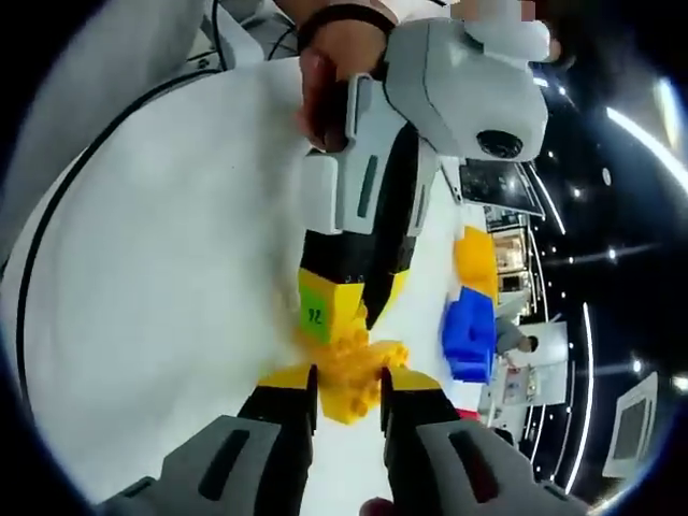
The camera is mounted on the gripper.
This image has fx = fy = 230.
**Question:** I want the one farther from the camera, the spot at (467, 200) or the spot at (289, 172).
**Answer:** the spot at (467, 200)

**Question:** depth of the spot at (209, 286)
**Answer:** 0.093 meters

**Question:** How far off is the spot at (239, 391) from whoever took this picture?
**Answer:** 0.093 meters

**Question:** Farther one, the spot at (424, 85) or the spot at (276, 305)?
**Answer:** the spot at (276, 305)

